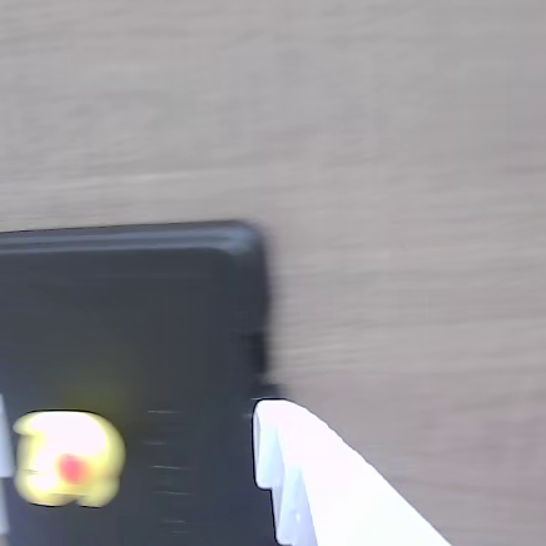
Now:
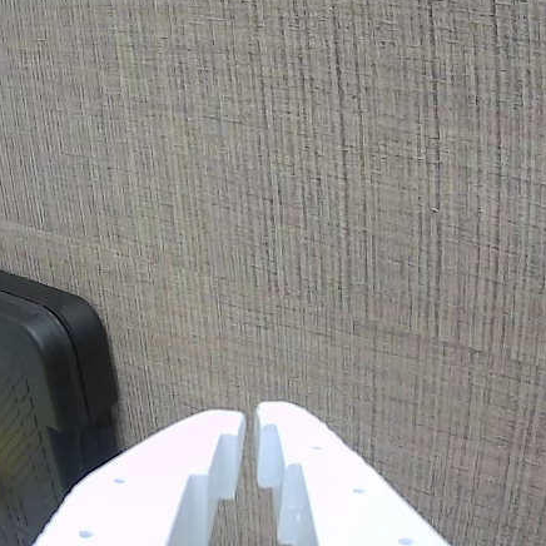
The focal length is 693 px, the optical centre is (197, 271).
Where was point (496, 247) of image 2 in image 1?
out of view
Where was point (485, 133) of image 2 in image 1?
out of view
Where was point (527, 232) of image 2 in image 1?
out of view
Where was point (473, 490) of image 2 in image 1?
out of view
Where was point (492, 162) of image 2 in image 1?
out of view
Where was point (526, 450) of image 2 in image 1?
out of view
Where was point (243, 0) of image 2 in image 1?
out of view
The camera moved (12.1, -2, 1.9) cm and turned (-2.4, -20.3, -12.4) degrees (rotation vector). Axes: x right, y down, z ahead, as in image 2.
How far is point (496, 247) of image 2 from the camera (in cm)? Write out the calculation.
Same point in image 1: out of view, so can't triangulate
Depth ≈ 10.3 cm
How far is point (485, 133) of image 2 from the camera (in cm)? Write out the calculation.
Same point in image 1: out of view, so can't triangulate
Depth ≈ 9.8 cm
